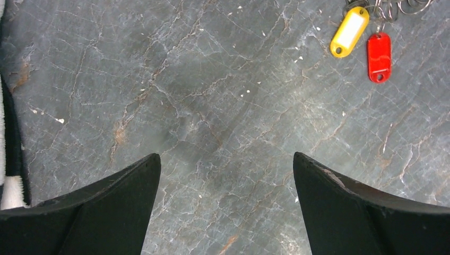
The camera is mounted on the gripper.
To get the yellow-headed key at (355, 21) farther from the gripper, should someone slide it left or right in the camera image?

Right.

If the hand sits mid-frame, which side of it, right or left, has more room to spare because of the yellow-headed key at (355, 21)?

Left.

To close the horizontal gap between the red-headed key at (379, 43) and the gripper by moving only the gripper, should it be shifted left or right?

Right.

If the left side of the image is trimmed away right up to the gripper, is the red-headed key at (379, 43) removed?

No.

